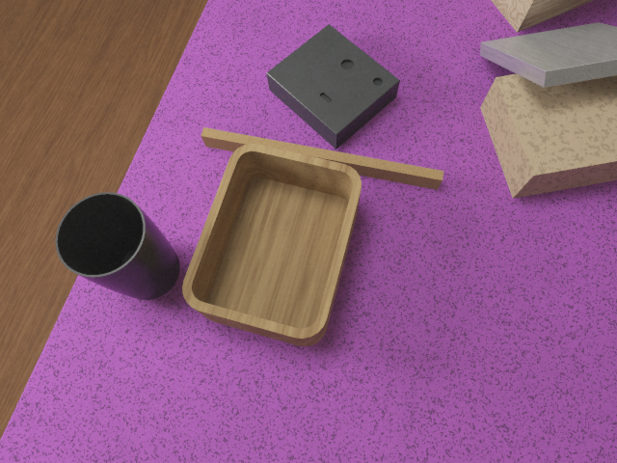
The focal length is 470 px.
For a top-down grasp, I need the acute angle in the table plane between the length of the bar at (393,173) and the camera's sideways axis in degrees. Around 13°
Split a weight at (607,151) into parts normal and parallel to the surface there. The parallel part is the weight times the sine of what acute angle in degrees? Around 0°
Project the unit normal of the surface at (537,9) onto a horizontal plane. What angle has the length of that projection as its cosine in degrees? Around 0°
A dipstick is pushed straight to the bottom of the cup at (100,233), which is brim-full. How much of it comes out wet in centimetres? Around 8.2 cm
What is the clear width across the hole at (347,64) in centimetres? Around 1.1 cm
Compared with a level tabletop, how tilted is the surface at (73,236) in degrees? Around 90°
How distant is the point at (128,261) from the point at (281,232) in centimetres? Around 12.5 cm
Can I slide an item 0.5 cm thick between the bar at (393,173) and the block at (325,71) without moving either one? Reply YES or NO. YES
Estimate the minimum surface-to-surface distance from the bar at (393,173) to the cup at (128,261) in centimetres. Around 8.8 cm
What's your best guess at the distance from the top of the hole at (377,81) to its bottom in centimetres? Around 0.4 cm
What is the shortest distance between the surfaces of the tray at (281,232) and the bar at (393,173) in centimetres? Around 1.4 cm
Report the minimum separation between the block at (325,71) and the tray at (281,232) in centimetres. Around 3.6 cm
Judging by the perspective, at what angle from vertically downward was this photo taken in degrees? Around 20°
